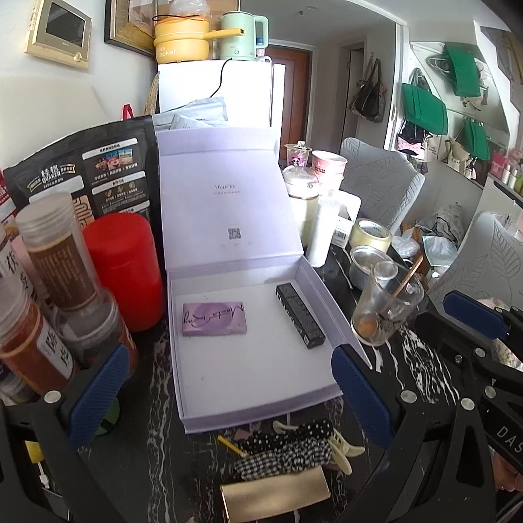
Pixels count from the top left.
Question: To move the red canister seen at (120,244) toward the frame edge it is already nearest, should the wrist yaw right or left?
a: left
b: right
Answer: b

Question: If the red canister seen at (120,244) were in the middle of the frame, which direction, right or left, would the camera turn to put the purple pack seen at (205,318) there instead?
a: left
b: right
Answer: b

